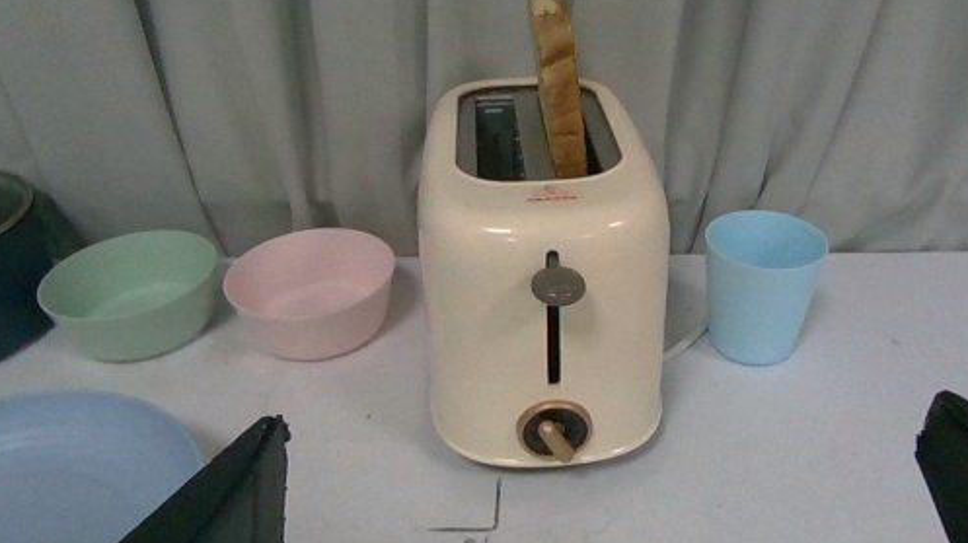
Q1. Poking the light blue cup so it moves toward the image's vertical centre line: right or left side?
A1. Right.

Q2. Hit the blue plate at (12, 491) sideways toward the nearest side edge of the frame. Which way is that, left or right?
A2. Left.

Q3. Which side of the light blue cup, right or left from the camera's view, can a gripper come in from sideways with no risk of bumping the cream toaster?
A3. Right.

Q4. The blue plate at (12, 491) should sit in the middle of the final image. Adding canvas is not allowed, only trimming: which side, right or left?
A4. Right.

